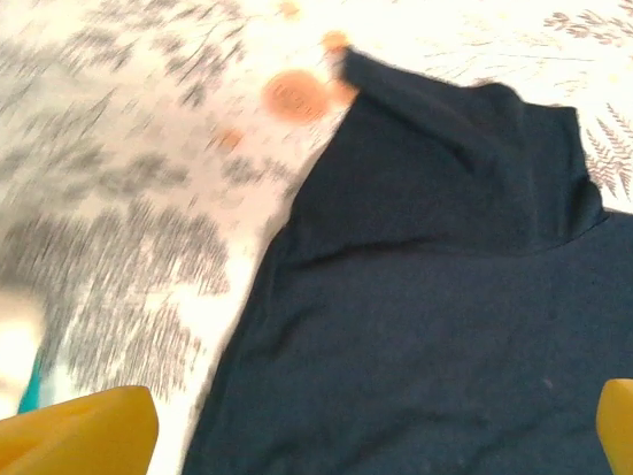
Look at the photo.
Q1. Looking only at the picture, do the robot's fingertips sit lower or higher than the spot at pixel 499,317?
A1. lower

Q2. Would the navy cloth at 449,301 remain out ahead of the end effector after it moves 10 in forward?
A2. no

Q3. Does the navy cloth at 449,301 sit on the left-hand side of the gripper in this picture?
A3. no

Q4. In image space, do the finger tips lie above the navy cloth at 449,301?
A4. no

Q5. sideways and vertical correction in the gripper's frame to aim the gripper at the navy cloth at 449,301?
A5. 1.8 in to the right; 3.1 in down

